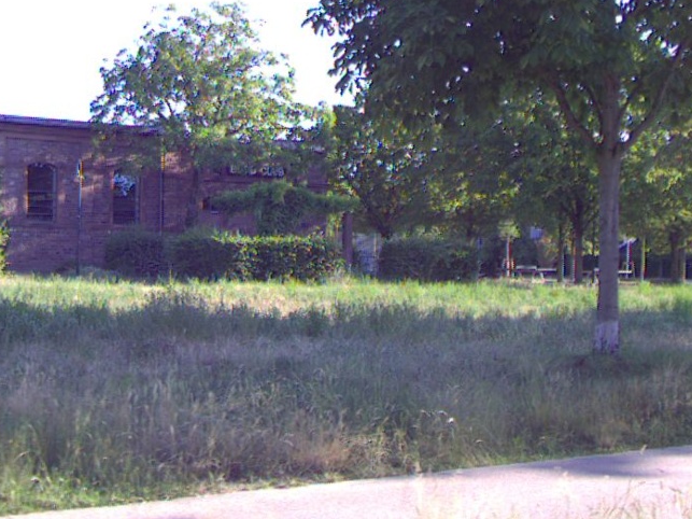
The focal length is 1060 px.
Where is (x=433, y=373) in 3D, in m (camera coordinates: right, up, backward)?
(0.66, -0.86, -8.50)

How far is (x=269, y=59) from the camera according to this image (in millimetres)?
51036

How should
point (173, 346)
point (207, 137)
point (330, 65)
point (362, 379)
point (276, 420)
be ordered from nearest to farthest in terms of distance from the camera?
1. point (276, 420)
2. point (362, 379)
3. point (173, 346)
4. point (330, 65)
5. point (207, 137)

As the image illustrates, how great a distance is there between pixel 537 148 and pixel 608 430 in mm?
42394

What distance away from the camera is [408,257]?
40924 mm

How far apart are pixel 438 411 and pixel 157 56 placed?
3984 cm

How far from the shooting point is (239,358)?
8610mm

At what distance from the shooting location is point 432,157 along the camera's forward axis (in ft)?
187

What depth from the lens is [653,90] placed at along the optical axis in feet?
38.2

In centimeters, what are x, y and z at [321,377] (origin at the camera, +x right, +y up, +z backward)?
(-21, -85, -798)

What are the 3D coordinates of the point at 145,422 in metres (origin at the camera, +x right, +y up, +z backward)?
(-1.30, -1.01, -6.74)

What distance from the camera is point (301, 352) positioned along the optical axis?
8788 millimetres

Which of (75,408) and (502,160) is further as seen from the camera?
(502,160)

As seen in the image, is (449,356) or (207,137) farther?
(207,137)

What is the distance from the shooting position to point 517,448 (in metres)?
7.25

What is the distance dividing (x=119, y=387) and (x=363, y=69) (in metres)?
4.36

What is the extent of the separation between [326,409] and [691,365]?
467 centimetres

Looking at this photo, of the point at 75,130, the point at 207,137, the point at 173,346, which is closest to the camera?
the point at 173,346

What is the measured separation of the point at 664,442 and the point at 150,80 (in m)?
41.8

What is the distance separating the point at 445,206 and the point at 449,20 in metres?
44.4

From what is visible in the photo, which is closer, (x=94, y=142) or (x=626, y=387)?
(x=626, y=387)

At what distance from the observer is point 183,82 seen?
47.1 m

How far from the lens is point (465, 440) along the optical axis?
24.4 ft
